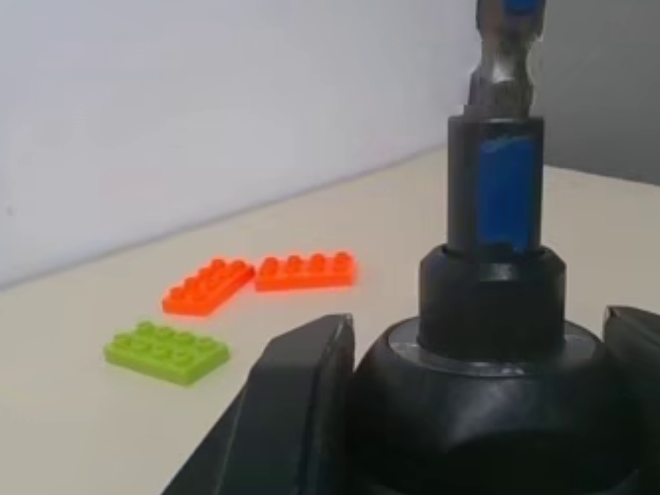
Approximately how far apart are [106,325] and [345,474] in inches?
17.33

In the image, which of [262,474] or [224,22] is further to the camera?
[224,22]

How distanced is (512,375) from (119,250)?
0.588 meters

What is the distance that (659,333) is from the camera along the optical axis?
3.19 inches

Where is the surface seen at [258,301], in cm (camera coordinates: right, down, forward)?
(-4.5, 3.5, 50.9)

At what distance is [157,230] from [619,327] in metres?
0.599

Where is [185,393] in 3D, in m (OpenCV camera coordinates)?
(-0.073, 0.075, 0.407)

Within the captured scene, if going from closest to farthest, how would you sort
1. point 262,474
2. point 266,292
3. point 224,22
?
point 262,474 → point 266,292 → point 224,22

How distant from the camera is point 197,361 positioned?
42.0 centimetres

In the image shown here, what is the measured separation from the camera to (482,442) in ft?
0.252

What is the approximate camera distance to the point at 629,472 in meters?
0.080

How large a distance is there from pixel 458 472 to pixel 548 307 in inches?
0.78

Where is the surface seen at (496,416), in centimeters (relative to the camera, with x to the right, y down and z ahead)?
(1.7, 1.7, 7.7)

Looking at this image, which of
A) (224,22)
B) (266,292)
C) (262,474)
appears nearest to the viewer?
(262,474)

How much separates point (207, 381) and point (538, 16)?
360 mm

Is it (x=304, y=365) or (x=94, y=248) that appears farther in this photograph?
(x=94, y=248)

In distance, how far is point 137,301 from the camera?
533mm

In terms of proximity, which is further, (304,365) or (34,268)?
(34,268)

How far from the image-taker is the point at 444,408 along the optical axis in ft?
0.259

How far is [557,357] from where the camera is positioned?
0.271ft

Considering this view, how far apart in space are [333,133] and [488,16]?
0.680 metres

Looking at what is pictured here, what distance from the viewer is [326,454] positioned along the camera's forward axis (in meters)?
0.075

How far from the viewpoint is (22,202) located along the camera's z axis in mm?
592
